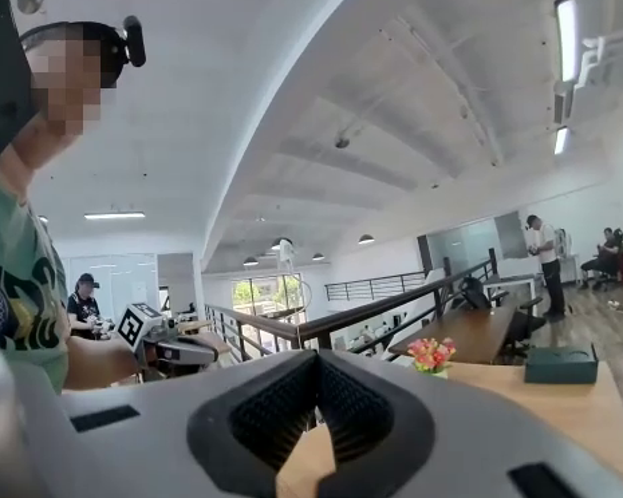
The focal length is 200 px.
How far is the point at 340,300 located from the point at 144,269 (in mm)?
6442

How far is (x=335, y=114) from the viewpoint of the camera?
9.139 ft

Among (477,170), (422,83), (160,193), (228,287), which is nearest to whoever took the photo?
(422,83)

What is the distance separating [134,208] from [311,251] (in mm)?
6095

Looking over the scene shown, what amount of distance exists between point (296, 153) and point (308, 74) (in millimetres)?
3004

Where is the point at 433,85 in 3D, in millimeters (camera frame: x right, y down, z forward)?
(1685, -2326, 2089)

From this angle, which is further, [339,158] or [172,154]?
[339,158]

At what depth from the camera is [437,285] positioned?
1.752 metres

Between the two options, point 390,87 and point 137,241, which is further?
point 137,241

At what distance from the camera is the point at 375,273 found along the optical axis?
7198 millimetres

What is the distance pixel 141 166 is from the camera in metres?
3.030

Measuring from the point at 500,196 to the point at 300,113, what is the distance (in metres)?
6.070

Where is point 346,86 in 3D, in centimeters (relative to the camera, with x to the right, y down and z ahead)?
(44.8, -219.8, 226.5)

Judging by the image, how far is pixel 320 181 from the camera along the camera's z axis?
479.5 centimetres

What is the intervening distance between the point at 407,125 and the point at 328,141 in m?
1.461

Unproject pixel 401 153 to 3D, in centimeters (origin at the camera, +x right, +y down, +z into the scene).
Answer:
(200.1, -216.7, 404.7)

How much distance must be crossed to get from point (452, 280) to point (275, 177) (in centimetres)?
377.4

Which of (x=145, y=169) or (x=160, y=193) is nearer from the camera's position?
(x=145, y=169)

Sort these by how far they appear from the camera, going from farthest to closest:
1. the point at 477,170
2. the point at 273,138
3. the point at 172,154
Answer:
the point at 477,170 > the point at 172,154 > the point at 273,138

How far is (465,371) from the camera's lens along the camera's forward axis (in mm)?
596

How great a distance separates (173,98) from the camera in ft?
6.581

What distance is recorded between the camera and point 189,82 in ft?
6.083

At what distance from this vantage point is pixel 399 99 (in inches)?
96.91
